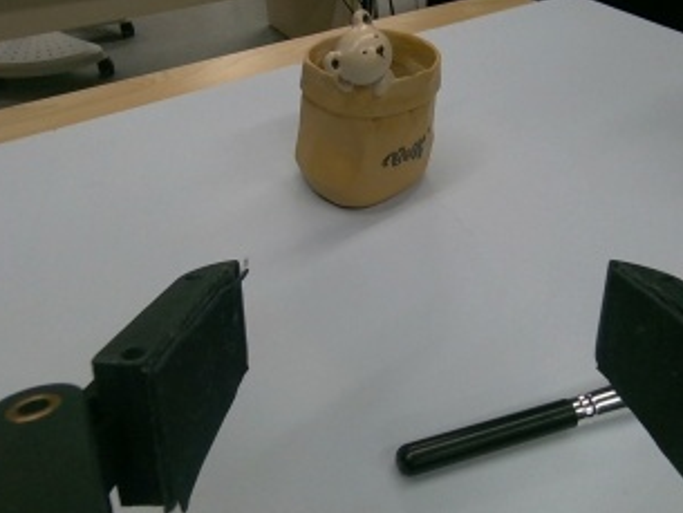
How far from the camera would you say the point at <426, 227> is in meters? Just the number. 0.281
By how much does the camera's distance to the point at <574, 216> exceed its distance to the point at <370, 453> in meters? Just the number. 0.102
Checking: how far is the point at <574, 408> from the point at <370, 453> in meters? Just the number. 0.084
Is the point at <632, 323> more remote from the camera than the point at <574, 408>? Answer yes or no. No.
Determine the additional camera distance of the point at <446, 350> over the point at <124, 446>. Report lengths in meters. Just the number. 0.153
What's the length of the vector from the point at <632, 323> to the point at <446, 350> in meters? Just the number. 0.140
